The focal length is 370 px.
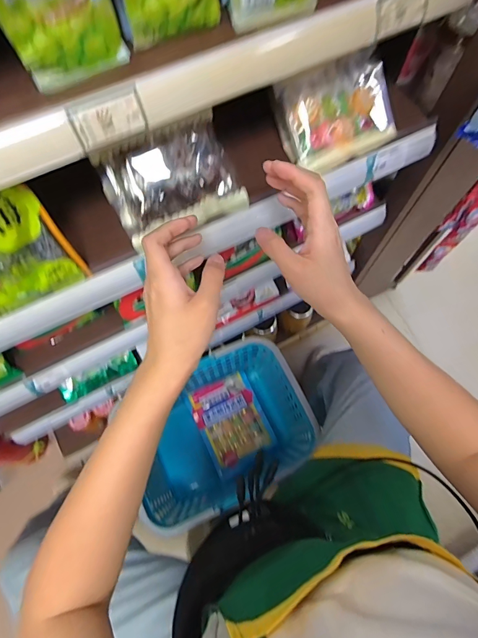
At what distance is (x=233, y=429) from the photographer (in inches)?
36.23

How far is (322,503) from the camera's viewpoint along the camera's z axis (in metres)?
0.583

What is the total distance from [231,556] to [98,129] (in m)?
0.546

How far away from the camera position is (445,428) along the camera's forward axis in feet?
1.207

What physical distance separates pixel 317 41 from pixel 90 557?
545 mm

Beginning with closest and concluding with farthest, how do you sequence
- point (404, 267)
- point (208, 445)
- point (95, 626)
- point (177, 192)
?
point (95, 626)
point (177, 192)
point (208, 445)
point (404, 267)

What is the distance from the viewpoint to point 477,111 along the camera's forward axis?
451 mm

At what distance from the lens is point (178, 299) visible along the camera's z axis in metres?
0.310

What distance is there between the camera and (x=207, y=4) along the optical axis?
322 millimetres

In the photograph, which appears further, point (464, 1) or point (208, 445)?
point (208, 445)

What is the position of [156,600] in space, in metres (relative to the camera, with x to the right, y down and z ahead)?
(-0.129, 0.438, 0.573)

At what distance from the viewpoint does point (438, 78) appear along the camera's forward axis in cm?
60.7

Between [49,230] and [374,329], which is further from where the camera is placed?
[49,230]

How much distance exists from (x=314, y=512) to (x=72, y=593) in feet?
1.274

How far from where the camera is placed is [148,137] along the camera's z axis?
401 millimetres

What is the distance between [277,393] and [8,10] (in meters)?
0.840

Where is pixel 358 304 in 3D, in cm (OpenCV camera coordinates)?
(11.6, -1.4, 35.5)

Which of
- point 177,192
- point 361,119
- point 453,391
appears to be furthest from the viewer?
point 361,119

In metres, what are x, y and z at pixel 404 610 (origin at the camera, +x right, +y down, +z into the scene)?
(0.123, 0.217, 0.274)

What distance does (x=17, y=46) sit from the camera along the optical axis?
0.944ft

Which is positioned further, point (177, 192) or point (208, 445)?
point (208, 445)

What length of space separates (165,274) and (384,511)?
1.694 ft

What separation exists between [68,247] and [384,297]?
1142mm
